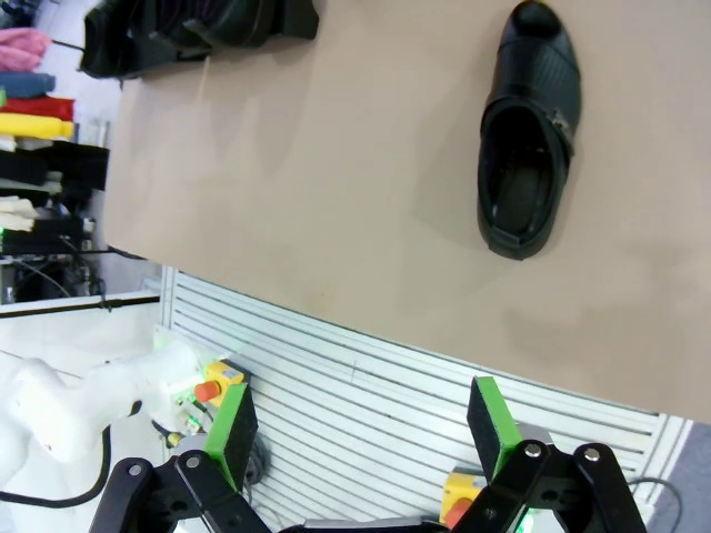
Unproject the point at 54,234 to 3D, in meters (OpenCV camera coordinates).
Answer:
(-2.178, -0.298, 2.361)

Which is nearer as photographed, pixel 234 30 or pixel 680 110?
pixel 680 110

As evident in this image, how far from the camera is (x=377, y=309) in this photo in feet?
1.527

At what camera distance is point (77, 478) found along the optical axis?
50.90 inches

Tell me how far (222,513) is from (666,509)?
26.16 inches

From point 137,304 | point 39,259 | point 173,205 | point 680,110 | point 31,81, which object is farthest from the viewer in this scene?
point 39,259

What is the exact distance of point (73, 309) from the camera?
0.896 meters

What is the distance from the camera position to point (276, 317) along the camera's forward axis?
718 millimetres

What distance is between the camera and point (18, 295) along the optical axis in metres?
2.574

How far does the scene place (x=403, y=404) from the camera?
23.85 inches

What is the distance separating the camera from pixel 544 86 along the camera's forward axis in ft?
0.992

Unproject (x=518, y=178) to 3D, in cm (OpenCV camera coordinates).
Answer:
(15.8, -9.4, 36.1)

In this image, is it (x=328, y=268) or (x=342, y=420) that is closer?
(x=328, y=268)

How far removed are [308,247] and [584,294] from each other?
32.8 centimetres

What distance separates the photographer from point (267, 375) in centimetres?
73.9

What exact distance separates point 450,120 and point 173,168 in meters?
0.471

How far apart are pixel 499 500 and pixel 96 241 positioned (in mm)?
3153

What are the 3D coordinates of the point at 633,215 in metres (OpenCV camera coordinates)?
(0.270, -0.058, 0.324)

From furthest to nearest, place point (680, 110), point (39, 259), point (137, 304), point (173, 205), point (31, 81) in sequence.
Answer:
point (39, 259)
point (31, 81)
point (137, 304)
point (173, 205)
point (680, 110)

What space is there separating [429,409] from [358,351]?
145mm

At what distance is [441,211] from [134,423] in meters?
1.488

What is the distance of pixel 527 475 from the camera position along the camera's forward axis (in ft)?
0.271

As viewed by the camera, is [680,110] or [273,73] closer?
[680,110]
